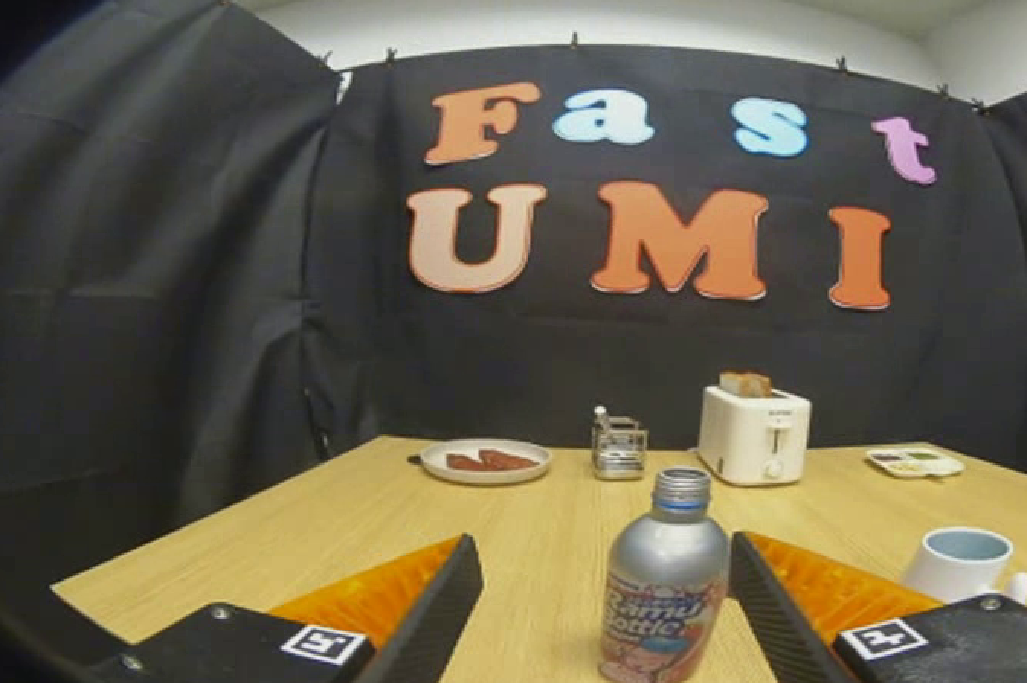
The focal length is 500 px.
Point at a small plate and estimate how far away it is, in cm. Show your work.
Position in the image: (472, 445)
Edges: (421, 461), (550, 461)
Span in the image = 550 - 421 = 129 px
Actual span: about 20.0 cm
Depth = focal length * actual span / span in the image = 500 * 20.0 / 129 = 77.5 cm
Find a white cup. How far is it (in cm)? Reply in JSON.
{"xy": [939, 564], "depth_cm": 23.3}
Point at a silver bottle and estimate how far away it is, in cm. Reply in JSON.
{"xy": [675, 549], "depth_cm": 22.3}
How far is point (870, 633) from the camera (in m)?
0.070
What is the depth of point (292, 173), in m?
0.823
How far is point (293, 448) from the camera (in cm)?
85.3
